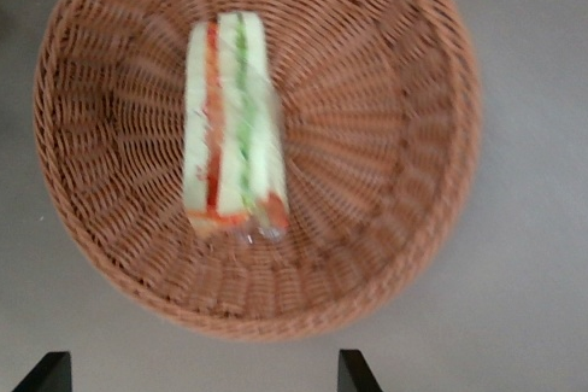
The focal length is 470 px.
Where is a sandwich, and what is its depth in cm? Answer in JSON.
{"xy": [234, 132], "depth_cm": 25.6}
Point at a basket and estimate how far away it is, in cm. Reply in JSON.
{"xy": [386, 238], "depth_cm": 32.5}
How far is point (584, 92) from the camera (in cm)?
31.6
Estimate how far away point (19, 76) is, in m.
0.38
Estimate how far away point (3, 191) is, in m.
0.40
